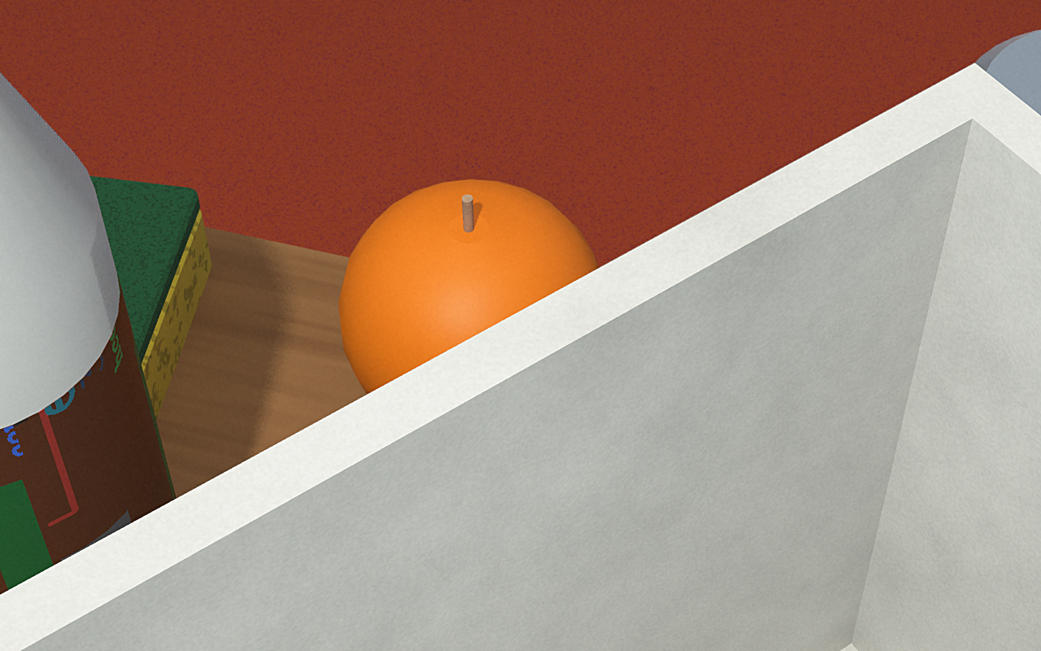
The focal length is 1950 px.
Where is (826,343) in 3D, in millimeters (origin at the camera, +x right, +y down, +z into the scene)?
(53, 3, 339)

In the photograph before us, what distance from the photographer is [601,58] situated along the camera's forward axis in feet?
5.333

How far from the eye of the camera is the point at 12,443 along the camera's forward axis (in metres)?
0.352

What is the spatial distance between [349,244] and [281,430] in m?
1.013

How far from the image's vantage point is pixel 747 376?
0.329m

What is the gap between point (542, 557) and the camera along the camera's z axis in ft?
1.074

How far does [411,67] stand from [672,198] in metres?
0.259

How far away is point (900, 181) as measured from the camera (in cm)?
31.7

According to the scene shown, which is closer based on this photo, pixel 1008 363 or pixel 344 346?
pixel 1008 363

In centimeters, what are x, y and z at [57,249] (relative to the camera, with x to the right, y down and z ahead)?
(-8.0, -1.3, 33.6)

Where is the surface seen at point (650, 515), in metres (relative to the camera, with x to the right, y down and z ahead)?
(0.023, 0.033, 0.342)

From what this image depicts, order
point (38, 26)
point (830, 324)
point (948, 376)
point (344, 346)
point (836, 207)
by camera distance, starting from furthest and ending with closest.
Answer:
point (38, 26) > point (344, 346) > point (948, 376) > point (830, 324) > point (836, 207)

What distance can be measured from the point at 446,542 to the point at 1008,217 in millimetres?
107

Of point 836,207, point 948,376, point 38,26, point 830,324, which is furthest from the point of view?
point 38,26

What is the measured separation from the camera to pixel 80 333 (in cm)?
34.9

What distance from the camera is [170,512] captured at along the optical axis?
0.887ft

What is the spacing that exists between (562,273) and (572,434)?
15.0 centimetres

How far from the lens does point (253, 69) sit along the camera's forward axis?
5.324ft

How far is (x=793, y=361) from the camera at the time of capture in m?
0.336

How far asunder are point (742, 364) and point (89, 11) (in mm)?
1432

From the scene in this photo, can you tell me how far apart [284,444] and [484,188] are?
0.640 feet

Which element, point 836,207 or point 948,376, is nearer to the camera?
point 836,207

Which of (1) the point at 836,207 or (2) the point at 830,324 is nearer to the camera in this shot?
(1) the point at 836,207
